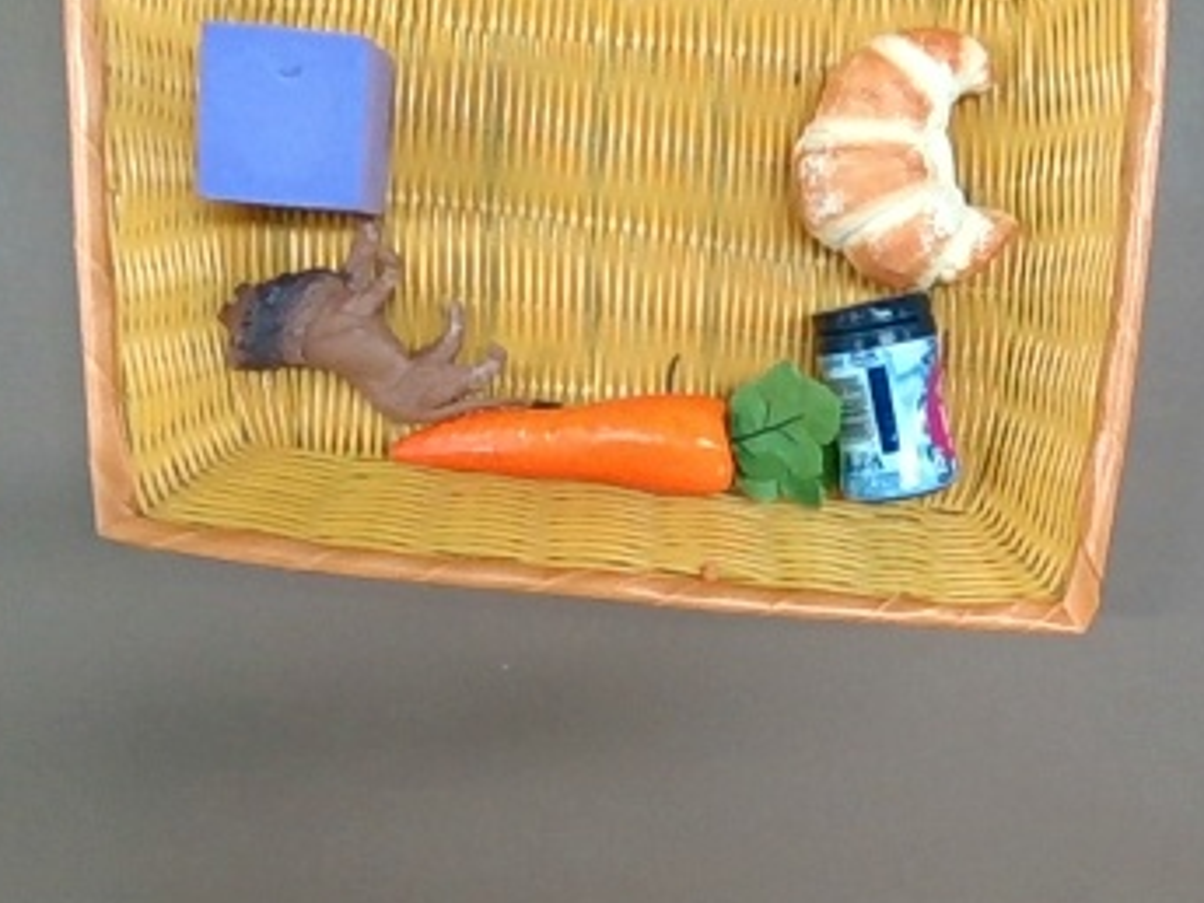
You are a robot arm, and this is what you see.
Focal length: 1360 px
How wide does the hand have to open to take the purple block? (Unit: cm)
Approx. 6.6 centimetres

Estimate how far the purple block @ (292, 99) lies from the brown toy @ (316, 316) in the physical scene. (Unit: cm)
Approx. 8.5 centimetres

